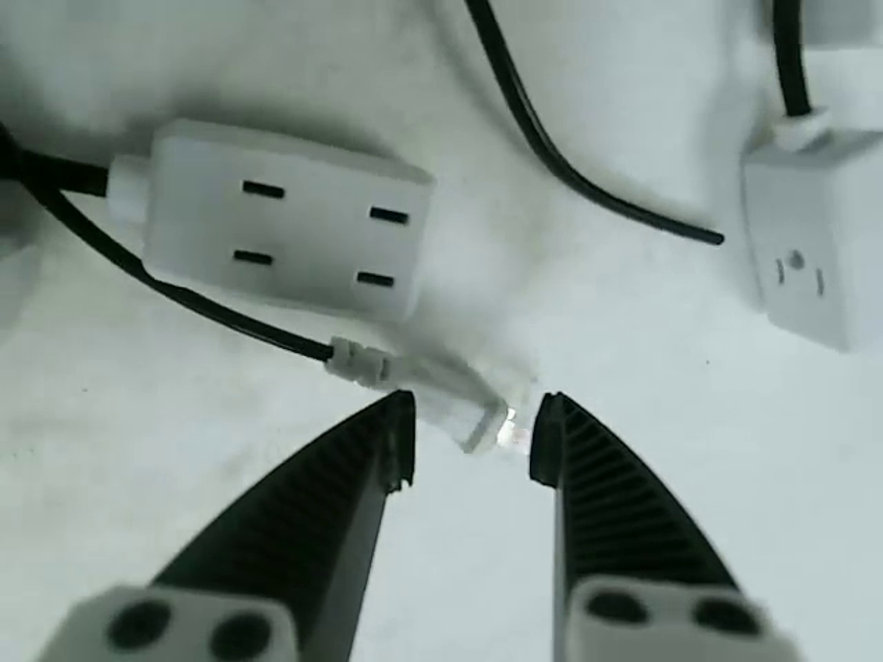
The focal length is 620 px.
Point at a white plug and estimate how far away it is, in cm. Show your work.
Pixel: (273, 219)
Opposite edges: (110, 190), (421, 243)
Size in the image = √((421 - 110)² + (243 - 190)²) = 315 px
True size ≈ 5.9 cm
Depth = focal length × true size / size in the image = 620 × 5.9 / 315 = 11.6 cm
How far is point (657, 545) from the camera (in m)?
0.09
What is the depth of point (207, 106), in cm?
12.4
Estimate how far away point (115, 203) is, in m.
0.12
